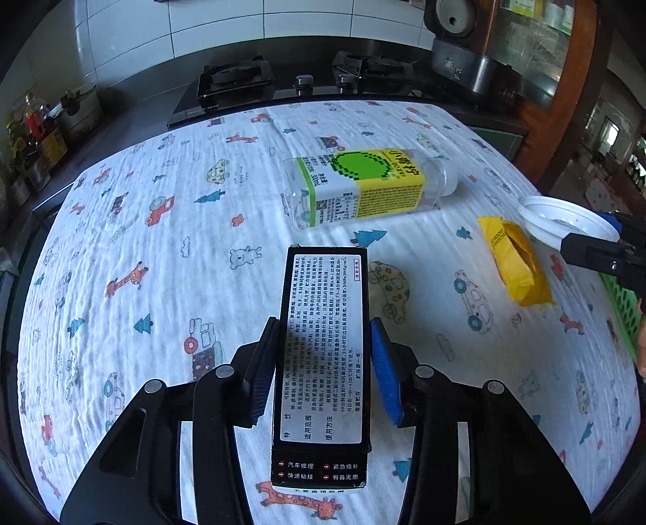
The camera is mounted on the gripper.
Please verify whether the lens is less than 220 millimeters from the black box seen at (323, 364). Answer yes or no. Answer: Yes
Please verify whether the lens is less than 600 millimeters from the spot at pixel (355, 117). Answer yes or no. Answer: Yes
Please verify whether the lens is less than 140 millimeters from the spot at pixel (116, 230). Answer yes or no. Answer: No
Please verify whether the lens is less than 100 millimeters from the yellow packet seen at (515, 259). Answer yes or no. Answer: No
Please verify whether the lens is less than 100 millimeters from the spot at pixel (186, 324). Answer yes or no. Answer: No
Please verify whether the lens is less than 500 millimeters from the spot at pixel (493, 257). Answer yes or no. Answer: Yes
